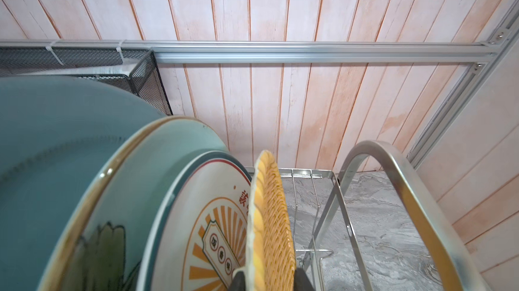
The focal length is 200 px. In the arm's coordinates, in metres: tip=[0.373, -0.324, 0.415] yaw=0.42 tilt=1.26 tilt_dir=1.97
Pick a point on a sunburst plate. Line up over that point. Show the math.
Sunburst plate: at (205, 235)
Going straight down, the gripper lands at: (267, 282)
Error right in the picture ~ -0.039 m
Error up in the picture ~ 0.033 m
Picture right, in the arm's axes = (cos(yaw), sin(yaw)) = (cos(0.42), sin(0.42)) = (0.913, 0.408)
Picture up, in the arm's axes = (-sin(yaw), cos(yaw)) = (-0.408, 0.913)
Move = error right * picture right + error up * picture up = -0.039 * (0.913, 0.408) + 0.033 * (-0.408, 0.913) = (-0.049, 0.014) m
Goal = tip + move = (0.373, -0.324) + (-0.049, 0.014) = (0.324, -0.310) m
Distance to move = sqrt((-0.049)**2 + 0.014**2) = 0.051 m
Lined up before moving (within 0.02 m)? 0.051 >= 0.02, so no
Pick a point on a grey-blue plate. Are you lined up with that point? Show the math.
Grey-blue plate: at (36, 151)
Going straight down, the gripper lands at: (267, 282)
Error right in the picture ~ -0.109 m
Error up in the picture ~ 0.041 m
Picture right, in the arm's axes = (cos(yaw), sin(yaw)) = (cos(0.42), sin(0.42)) = (0.913, 0.408)
Picture up, in the arm's axes = (-sin(yaw), cos(yaw)) = (-0.408, 0.913)
Move = error right * picture right + error up * picture up = -0.109 * (0.913, 0.408) + 0.041 * (-0.408, 0.913) = (-0.116, -0.007) m
Goal = tip + move = (0.373, -0.324) + (-0.116, -0.007) = (0.257, -0.331) m
Distance to move = sqrt((-0.116)**2 + (-0.007)**2) = 0.116 m
Lined up (within 0.02 m)? 0.116 >= 0.02, so no
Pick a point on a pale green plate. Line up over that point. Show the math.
Pale green plate: at (112, 235)
Going straight down, the gripper lands at: (267, 282)
Error right in the picture ~ -0.064 m
Error up in the picture ~ 0.010 m
Picture right, in the arm's axes = (cos(yaw), sin(yaw)) = (cos(0.42), sin(0.42)) = (0.913, 0.408)
Picture up, in the arm's axes = (-sin(yaw), cos(yaw)) = (-0.408, 0.913)
Move = error right * picture right + error up * picture up = -0.064 * (0.913, 0.408) + 0.010 * (-0.408, 0.913) = (-0.063, -0.017) m
Goal = tip + move = (0.373, -0.324) + (-0.063, -0.017) = (0.310, -0.341) m
Distance to move = sqrt((-0.063)**2 + (-0.017)**2) = 0.065 m
Lined up before moving (within 0.02 m)? 0.065 >= 0.02, so no
